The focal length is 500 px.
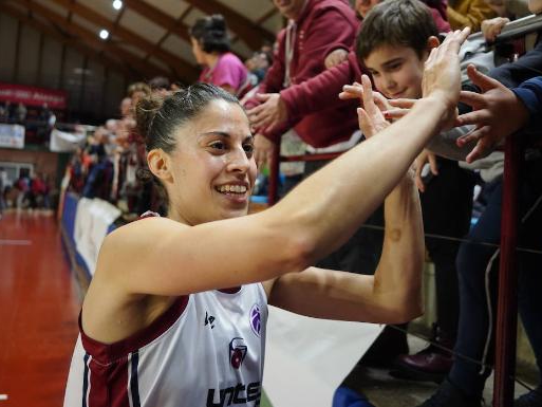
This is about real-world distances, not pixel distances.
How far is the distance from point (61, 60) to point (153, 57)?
4145 millimetres

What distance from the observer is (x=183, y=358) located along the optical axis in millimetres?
996

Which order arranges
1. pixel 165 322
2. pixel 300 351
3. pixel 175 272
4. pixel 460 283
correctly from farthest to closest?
pixel 300 351, pixel 460 283, pixel 165 322, pixel 175 272

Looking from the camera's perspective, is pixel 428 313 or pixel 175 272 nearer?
pixel 175 272

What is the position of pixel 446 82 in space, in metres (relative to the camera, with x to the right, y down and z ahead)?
(0.29, -0.20, 0.82)

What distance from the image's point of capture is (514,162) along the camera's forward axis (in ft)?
3.88

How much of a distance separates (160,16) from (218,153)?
535 inches

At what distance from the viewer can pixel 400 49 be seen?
145 cm

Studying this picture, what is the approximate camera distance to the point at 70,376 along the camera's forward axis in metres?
1.21

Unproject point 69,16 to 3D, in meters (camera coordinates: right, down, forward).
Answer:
(-7.39, -6.85, 17.93)

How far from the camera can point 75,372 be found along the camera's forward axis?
1.16 meters

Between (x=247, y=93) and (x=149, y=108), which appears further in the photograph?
(x=247, y=93)

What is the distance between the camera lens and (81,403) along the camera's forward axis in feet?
3.60

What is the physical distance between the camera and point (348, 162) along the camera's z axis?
2.35 ft

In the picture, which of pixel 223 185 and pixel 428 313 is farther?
pixel 428 313

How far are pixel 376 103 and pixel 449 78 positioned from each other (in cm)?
26

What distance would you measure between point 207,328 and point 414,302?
1.51 ft

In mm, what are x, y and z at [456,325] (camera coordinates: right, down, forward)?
(642, 420, 1734)

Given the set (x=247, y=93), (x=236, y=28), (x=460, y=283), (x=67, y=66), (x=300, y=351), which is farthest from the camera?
(x=67, y=66)

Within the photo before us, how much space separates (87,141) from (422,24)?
347 inches

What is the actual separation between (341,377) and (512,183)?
0.82 m

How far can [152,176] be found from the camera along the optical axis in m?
1.30

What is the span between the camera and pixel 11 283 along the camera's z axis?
4982 millimetres
